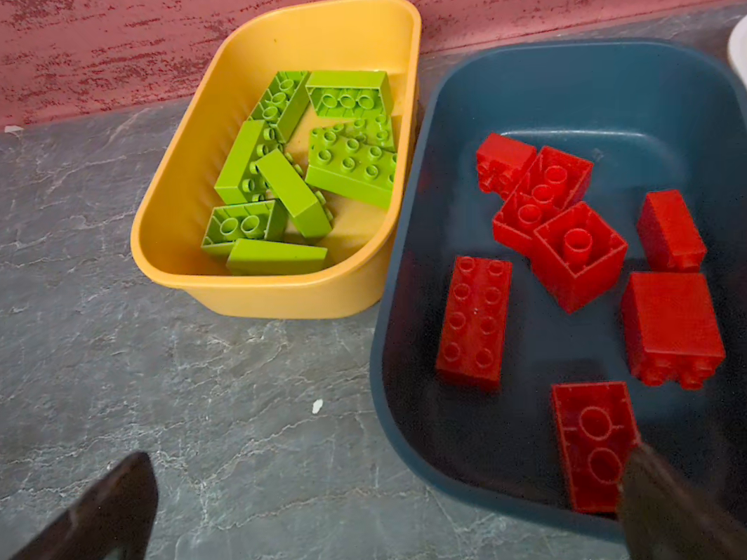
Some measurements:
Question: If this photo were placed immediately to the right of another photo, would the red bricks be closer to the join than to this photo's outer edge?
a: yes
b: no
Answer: b

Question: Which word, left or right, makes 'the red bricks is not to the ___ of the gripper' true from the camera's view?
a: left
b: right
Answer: a

